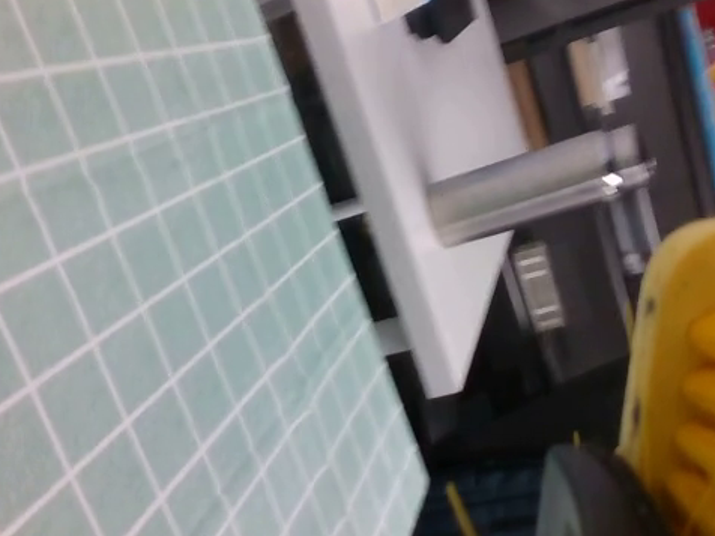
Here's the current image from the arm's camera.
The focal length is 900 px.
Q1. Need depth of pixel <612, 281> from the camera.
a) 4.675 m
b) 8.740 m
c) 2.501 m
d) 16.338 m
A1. c

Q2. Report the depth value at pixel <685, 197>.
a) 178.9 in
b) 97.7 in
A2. b

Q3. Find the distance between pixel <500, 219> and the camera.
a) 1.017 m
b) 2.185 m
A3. a

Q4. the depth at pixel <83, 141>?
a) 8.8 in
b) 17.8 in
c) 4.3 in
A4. b

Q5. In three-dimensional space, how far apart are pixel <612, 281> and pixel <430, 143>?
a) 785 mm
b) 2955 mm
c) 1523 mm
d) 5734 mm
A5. c

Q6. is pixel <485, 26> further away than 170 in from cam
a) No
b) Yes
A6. a

